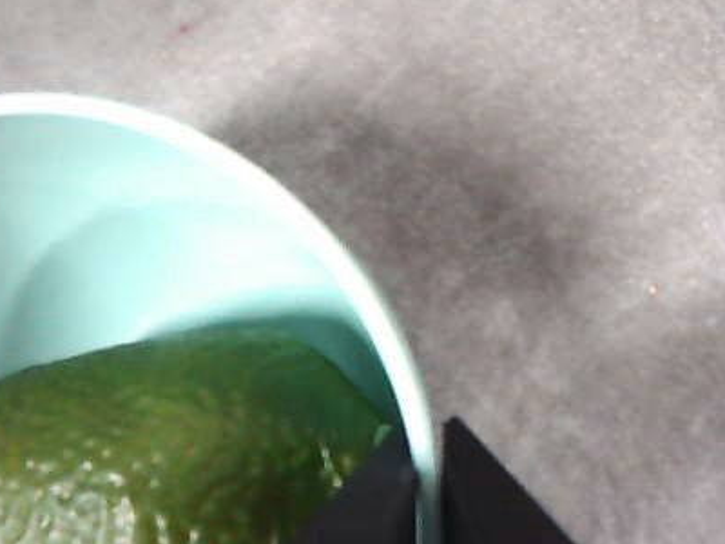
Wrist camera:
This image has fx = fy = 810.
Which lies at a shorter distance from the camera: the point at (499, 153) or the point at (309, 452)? The point at (309, 452).
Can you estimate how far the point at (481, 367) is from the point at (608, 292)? 2.8 cm.
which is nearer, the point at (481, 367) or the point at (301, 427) The point at (301, 427).
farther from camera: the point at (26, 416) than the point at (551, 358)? No.
